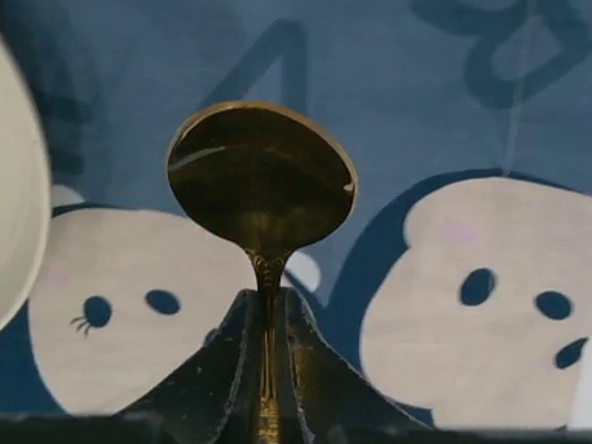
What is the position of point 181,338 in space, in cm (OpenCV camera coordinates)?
(-5.3, 5.3, 27.6)

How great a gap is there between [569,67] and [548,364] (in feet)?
0.440

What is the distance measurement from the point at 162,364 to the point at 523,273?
16.7cm

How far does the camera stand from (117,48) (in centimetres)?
22.0

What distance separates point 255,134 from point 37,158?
12.0cm

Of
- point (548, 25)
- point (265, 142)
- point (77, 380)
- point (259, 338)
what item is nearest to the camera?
point (259, 338)

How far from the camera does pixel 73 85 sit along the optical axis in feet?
0.745

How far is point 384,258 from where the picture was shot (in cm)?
25.4

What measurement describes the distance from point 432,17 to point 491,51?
0.98 inches

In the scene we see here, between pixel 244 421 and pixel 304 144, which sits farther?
pixel 304 144

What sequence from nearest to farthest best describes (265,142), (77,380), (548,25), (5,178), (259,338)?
1. (259,338)
2. (265,142)
3. (548,25)
4. (5,178)
5. (77,380)

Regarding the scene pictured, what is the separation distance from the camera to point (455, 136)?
23.1cm

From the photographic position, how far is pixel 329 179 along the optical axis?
13.3 cm

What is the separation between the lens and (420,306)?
0.866 feet

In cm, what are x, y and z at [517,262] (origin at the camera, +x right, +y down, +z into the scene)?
(9.2, 1.7, 25.3)

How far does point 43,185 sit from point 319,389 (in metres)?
0.166

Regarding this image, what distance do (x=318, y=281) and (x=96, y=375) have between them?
4.68 inches

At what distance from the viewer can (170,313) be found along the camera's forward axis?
271mm

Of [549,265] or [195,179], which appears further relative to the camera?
[549,265]

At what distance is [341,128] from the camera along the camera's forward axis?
23.1 cm

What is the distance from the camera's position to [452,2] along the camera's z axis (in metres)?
0.210

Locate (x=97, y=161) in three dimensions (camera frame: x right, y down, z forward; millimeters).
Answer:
(-79, -24, 240)
